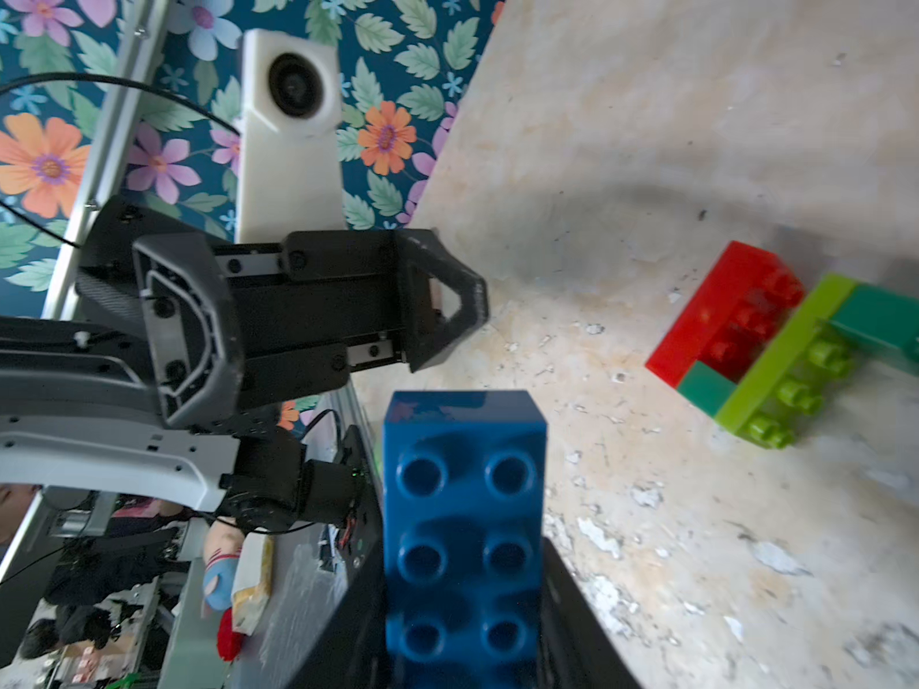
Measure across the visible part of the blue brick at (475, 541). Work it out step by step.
Actual size ≈ 2.9 cm
Edge pixels: (384, 541), (540, 541)
Size in the image = 540 − 384 = 156 px
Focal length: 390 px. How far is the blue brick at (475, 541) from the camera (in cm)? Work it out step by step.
Distance = focal length × actual size ÷ size in the image = 390 × 2.9 ÷ 156 = 7.2 cm
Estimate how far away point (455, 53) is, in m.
0.63
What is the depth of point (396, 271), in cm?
18.4
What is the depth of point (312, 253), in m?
0.16
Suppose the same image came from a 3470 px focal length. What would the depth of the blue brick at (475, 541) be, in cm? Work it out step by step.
Distance = focal length × actual size ÷ size in the image = 3470 × 2.9 ÷ 156 = 64.5 cm
